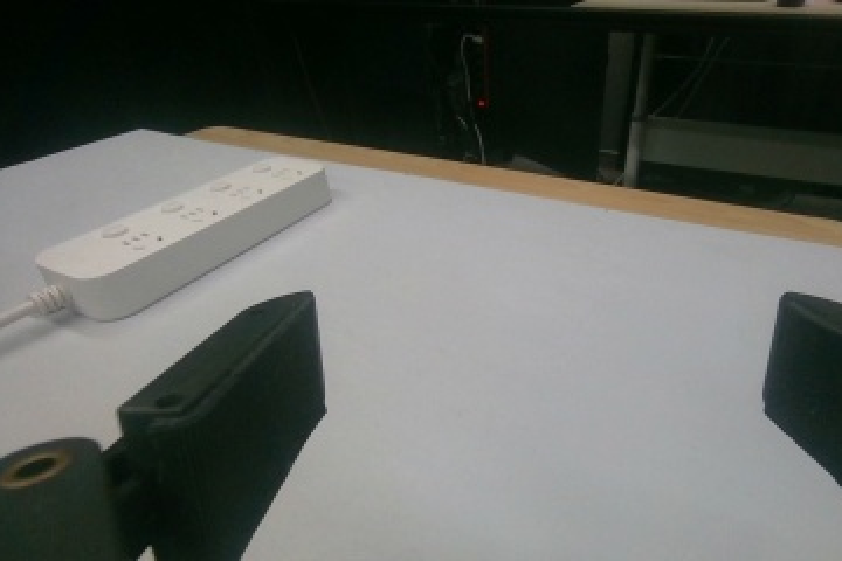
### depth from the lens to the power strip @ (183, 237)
33.2 centimeters

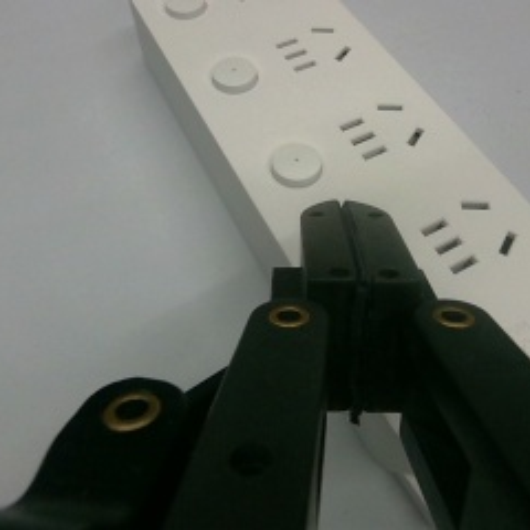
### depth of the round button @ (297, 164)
13.9 centimeters

